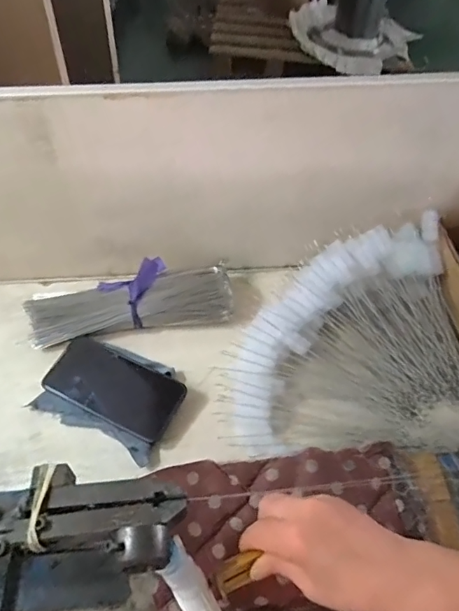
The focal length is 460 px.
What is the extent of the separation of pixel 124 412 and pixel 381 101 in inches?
19.56

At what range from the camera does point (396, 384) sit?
1.847ft

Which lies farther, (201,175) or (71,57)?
(71,57)

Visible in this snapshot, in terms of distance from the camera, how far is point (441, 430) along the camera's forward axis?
54.0cm

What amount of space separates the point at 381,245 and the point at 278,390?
233mm

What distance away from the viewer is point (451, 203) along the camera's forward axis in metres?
0.66

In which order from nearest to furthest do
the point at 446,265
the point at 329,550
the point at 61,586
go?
the point at 329,550
the point at 61,586
the point at 446,265

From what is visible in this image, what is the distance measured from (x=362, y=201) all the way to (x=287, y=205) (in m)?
0.10

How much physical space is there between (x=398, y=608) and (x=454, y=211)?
1.778 feet

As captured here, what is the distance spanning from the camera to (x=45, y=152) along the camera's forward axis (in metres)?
0.52

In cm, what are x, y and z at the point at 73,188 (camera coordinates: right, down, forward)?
(-18.8, -14.1, 55.4)

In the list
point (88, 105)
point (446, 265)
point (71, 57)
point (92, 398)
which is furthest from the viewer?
point (71, 57)

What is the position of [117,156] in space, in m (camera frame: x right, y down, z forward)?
(-0.131, -0.173, 0.538)

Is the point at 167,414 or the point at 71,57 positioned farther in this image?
the point at 71,57

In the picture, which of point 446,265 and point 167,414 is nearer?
point 167,414

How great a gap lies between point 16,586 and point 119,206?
0.41 meters

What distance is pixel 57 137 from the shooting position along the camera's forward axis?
50.7 cm

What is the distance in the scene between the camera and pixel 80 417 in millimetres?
532

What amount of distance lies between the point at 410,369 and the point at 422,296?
0.323 ft

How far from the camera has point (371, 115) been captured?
0.59m

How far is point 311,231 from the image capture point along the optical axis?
2.171 feet

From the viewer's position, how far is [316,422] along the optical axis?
53.7cm

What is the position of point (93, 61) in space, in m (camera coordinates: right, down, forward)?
(-0.666, -1.193, 2.258)
